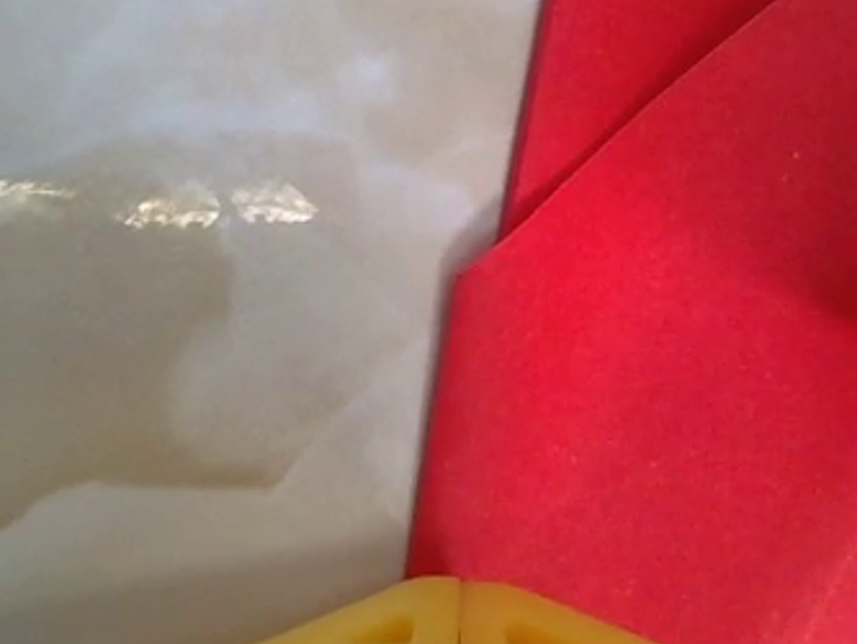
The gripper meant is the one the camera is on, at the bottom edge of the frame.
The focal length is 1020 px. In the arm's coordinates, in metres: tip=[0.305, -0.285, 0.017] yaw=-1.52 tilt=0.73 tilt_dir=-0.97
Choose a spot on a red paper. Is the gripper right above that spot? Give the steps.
Red paper: pixel (667, 446)
Where the gripper would land: (444, 619)
Gap right in the picture ≈ 0.026 m
Gap up in the picture ≈ 0.014 m
Picture right, in the arm's axes = (cos(yaw), sin(yaw)) = (cos(-1.52), sin(-1.52)) = (0.051, -0.999)
Picture up, in the arm's axes = (-sin(yaw), cos(yaw)) = (0.999, 0.051)
Move = gap right × picture right + gap up × picture up = 0.026 × (0.051, -0.999) + 0.014 × (0.999, 0.051) = (0.015, -0.025) m
Goal = tip + move = (0.305, -0.285) + (0.015, -0.025) = (0.320, -0.310) m
Length of the move = √(0.015² + (-0.025)²) = 0.029 m
Lined up (within 0.02 m)? 0.029 ≥ 0.02, so no
